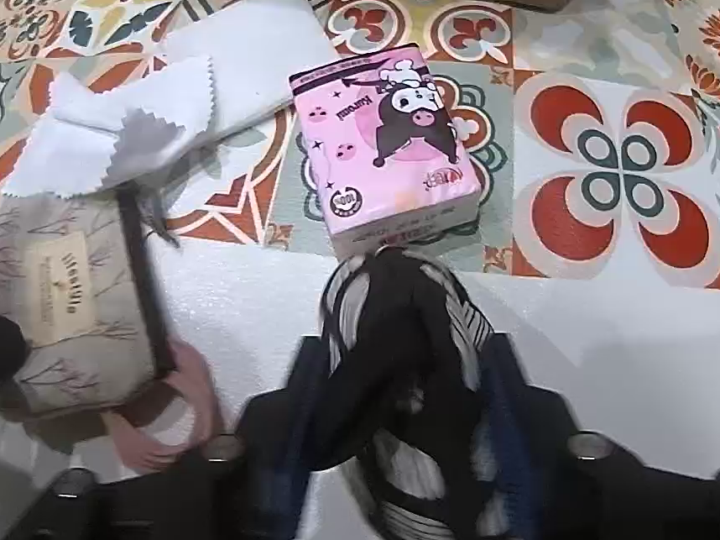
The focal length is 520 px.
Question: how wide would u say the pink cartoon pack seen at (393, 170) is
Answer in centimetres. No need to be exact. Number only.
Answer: 5

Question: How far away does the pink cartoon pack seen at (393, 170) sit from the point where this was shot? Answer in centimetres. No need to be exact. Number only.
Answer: 16

